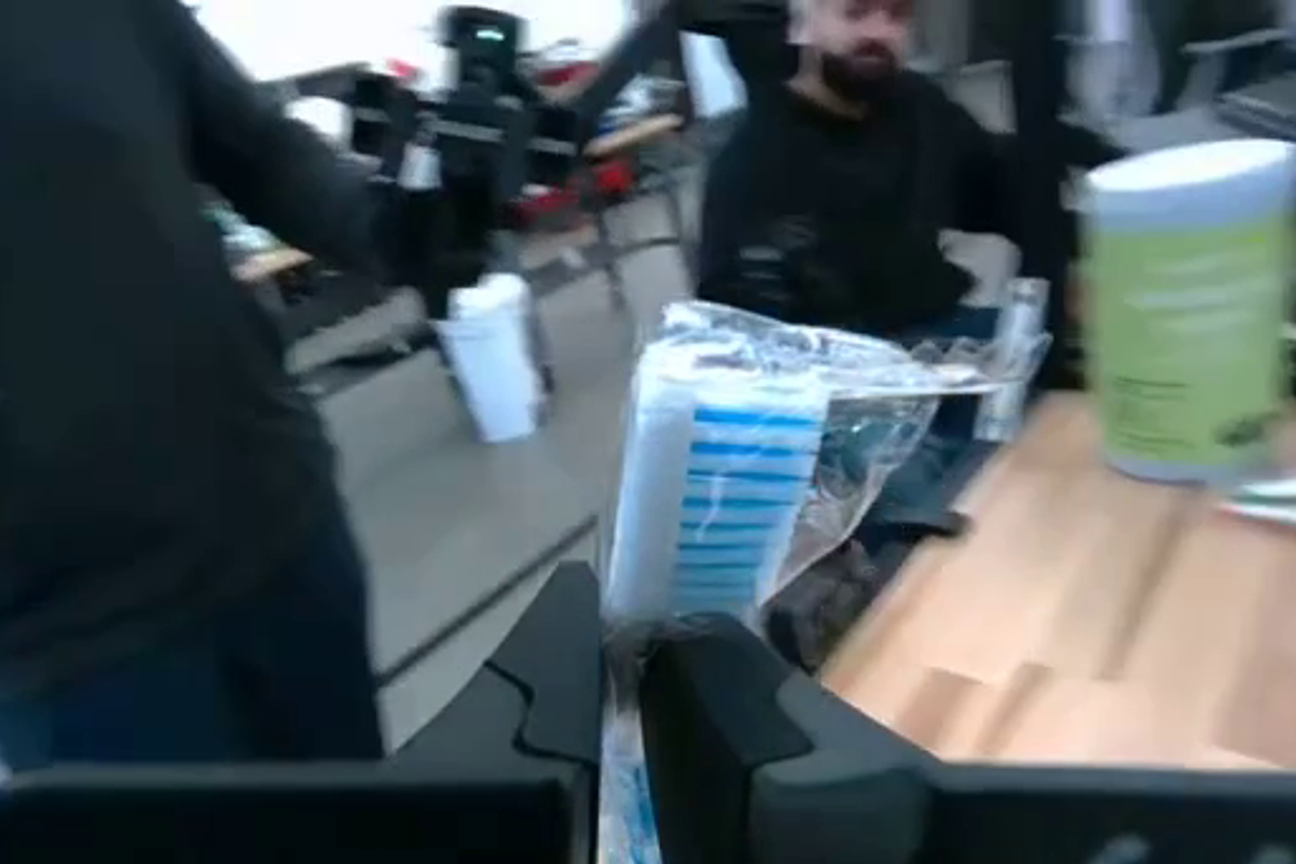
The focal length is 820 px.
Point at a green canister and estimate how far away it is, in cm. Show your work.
Pixel: (1191, 205)
Edge pixels: (1194, 145), (1194, 481)
Size in the image = 481 - 145 = 336 px
True size ≈ 22.7 cm
Depth = focal length × true size / size in the image = 820 × 22.7 / 336 = 55.4 cm
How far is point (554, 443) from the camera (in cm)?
333.4
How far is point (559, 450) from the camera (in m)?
3.237
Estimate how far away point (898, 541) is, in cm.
61.1
